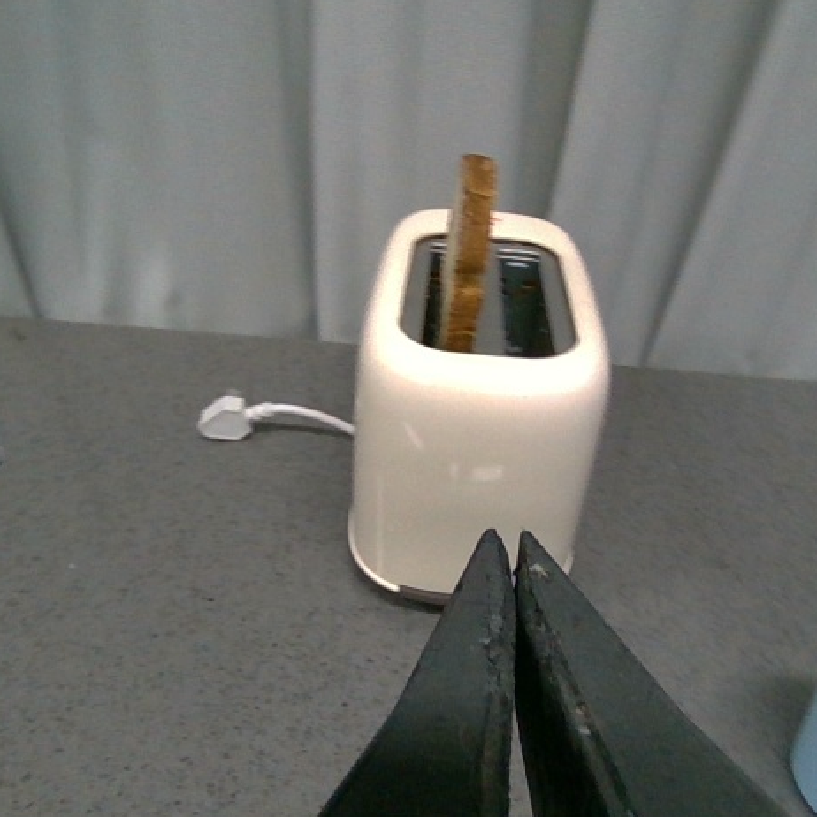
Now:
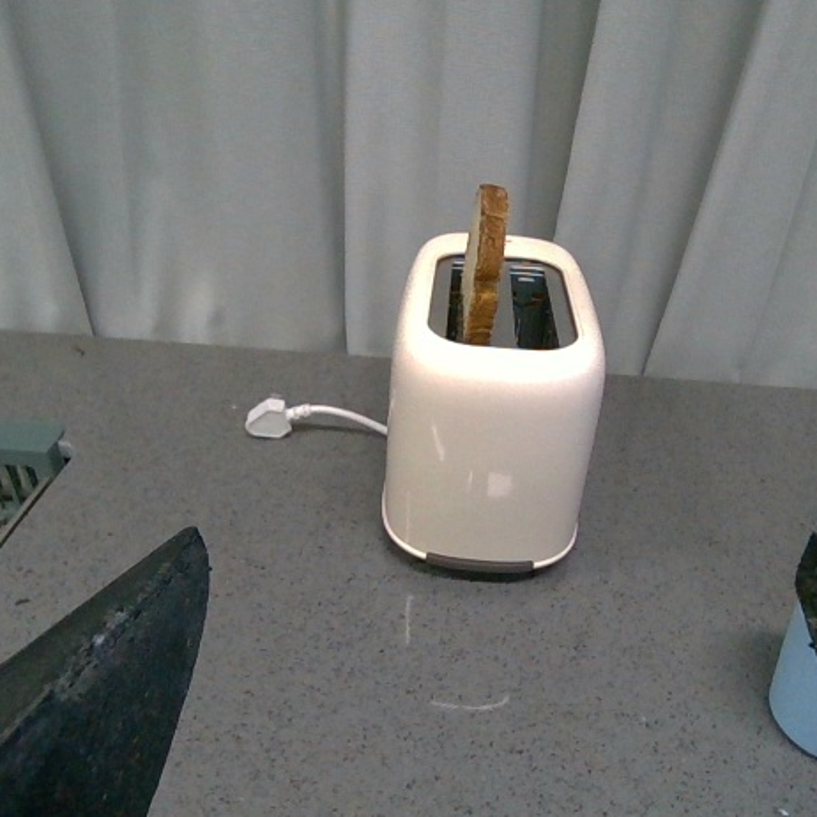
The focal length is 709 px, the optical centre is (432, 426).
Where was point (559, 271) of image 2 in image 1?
[555, 256]
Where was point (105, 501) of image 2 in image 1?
[33, 517]
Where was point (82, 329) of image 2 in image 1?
[21, 311]
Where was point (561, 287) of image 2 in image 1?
[557, 276]
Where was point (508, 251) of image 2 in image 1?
[497, 232]
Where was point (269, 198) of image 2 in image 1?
[227, 166]
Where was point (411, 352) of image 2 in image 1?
[380, 359]
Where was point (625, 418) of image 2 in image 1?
[624, 416]
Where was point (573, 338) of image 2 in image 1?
[571, 341]
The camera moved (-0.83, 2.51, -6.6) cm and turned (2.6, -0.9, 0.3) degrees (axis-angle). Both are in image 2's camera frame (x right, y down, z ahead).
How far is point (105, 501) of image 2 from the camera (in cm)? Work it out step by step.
In image 1: (33, 517)
Lens distortion: small
Corrected for the turn = (33, 517) rotated by (-2.6, 0.9, -0.3) degrees = (45, 551)
Parallax in x = 45 - 105 = -60 px
Pixels from centre = 45 - 432 = -387 px
Depth = (focal length * move right - pixels from centre * move ahead) / parallax = (709 * (-0.83) - (-387) * (-6.6)) / (-60) = (-588.47 - 2554.2) / (-60) = -3142.67 / (-60) = 52.4 cm
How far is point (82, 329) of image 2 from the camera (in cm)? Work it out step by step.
In image 1: (21, 311)
Lens distortion: small
Corrected for the turn = (21, 311) rotated by (-2.6, 0.9, -0.3) degrees = (38, 347)
Parallax in x = 38 - 82 = -44 px
Pixels from centre = 38 - 432 = -394 px
Depth = (focal length * move right - pixels from centre * move ahead) / parallax = (709 * (-0.83) - (-394) * (-6.6)) / (-44) = (-588.47 - 2600.4) / (-44) = -3188.87 / (-44) = 72.5 cm
